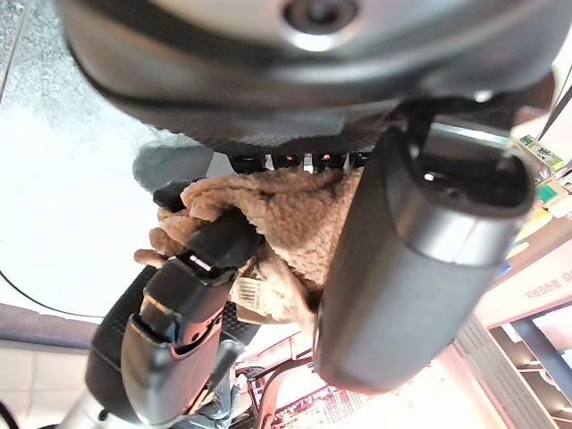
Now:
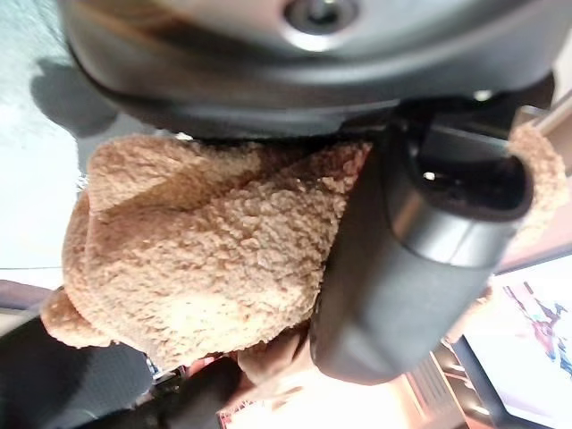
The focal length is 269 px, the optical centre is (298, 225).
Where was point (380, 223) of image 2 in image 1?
on the gripper
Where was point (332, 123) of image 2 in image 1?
on the gripper
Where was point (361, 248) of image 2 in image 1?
on the gripper
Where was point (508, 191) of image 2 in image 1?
on the gripper
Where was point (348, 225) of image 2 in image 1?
on the gripper
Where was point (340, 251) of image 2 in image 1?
on the gripper
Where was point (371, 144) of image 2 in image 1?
on the gripper
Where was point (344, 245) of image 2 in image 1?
on the gripper
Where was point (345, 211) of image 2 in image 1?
on the gripper
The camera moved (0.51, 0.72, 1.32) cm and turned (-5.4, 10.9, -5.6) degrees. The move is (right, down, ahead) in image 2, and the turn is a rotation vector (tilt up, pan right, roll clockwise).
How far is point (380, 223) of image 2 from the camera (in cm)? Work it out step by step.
In image 1: it moves with the camera, so can't triangulate
Depth: about 5.9 cm
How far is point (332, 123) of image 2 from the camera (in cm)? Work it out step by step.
In image 1: it moves with the camera, so can't triangulate
Depth: about 6.3 cm
